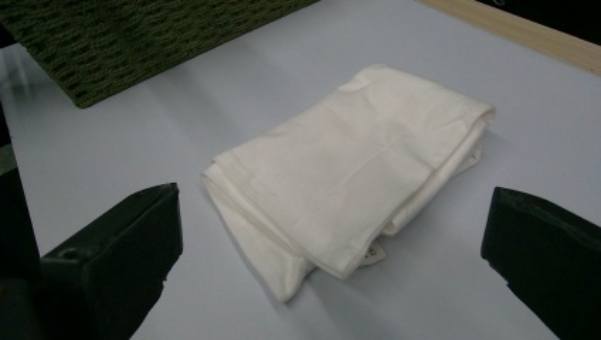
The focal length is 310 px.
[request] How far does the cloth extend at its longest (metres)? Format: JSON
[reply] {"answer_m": 0.215}
